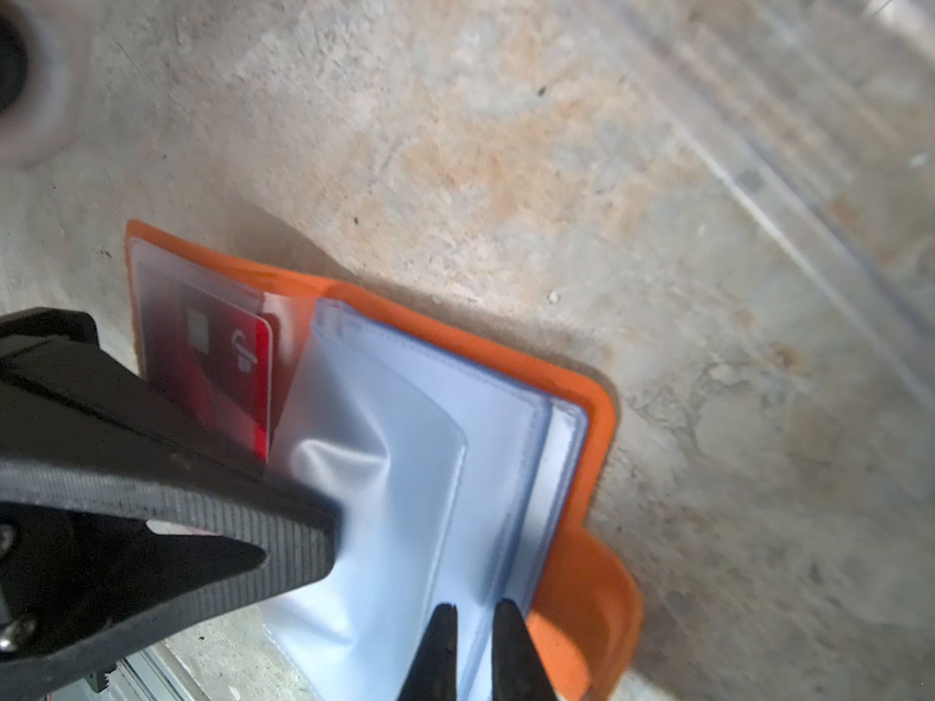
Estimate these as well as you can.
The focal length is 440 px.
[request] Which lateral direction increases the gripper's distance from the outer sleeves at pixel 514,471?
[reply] left
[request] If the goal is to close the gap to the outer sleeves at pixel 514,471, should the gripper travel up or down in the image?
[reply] up
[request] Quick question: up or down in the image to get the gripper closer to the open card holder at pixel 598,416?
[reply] up
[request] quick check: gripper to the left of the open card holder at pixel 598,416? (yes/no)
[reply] yes
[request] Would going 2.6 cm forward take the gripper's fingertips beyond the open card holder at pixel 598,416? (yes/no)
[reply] yes
